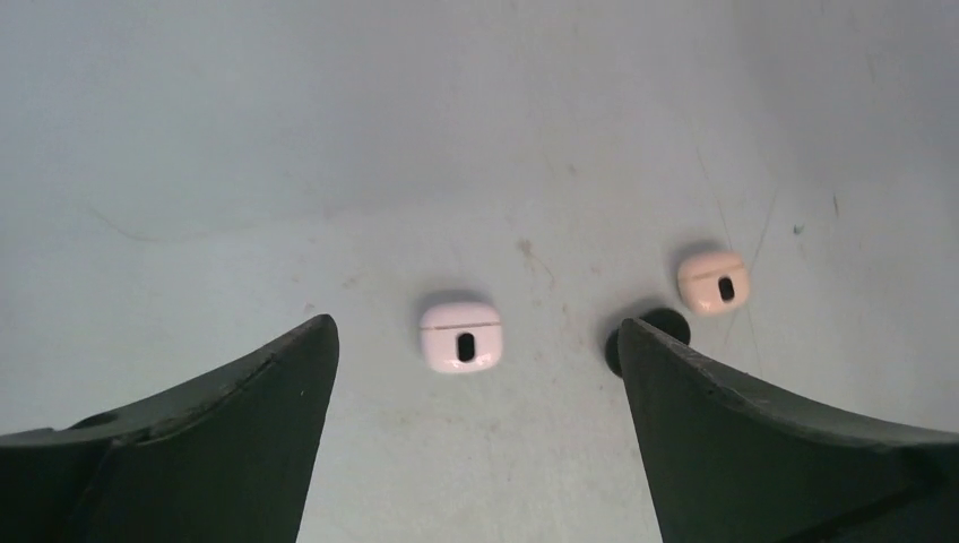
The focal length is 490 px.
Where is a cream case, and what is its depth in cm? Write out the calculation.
Location: (714, 282)
Opposite edges: (678, 289), (749, 277)
Size in pixels = sqrt((749 - 678)^2 + (289 - 277)^2) = 72 px
Real size: about 5.3 cm
Depth = focal length * real size / size in pixels = 490 * 5.3 / 72 = 36.1 cm
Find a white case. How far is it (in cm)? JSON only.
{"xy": [461, 335], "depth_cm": 30.8}
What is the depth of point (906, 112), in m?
0.44
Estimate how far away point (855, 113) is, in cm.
42.8
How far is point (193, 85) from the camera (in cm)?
31.6
